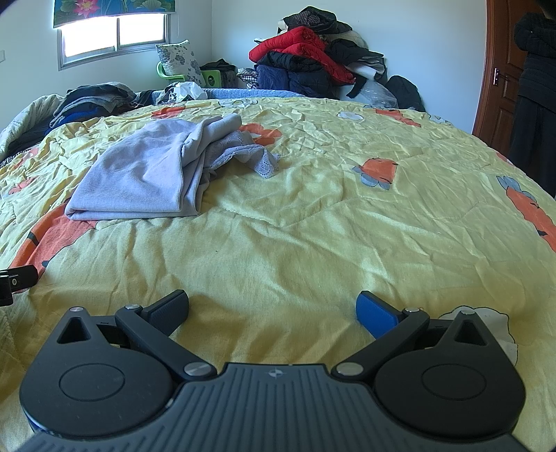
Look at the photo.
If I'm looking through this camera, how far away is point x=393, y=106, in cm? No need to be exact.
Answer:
139 centimeters
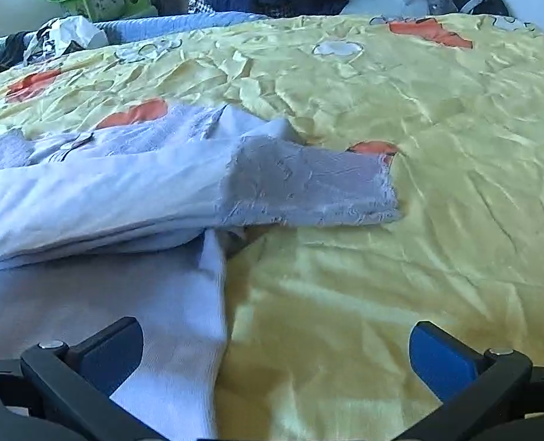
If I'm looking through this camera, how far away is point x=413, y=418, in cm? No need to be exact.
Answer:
15 centimeters
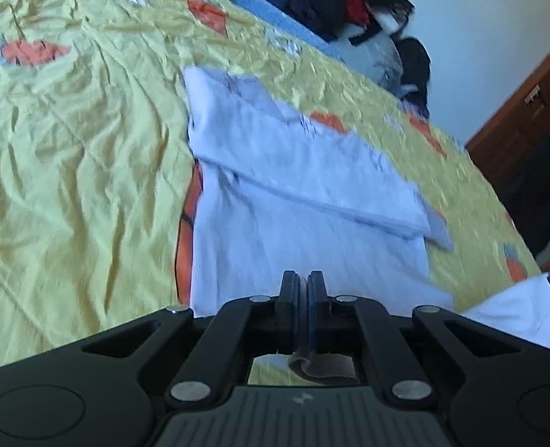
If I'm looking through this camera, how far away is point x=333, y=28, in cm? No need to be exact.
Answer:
160 centimeters
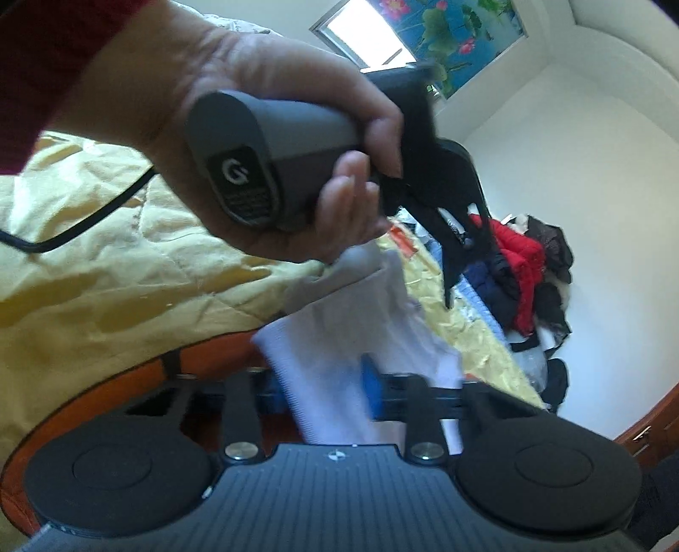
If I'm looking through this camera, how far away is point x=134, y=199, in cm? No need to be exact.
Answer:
14 centimeters
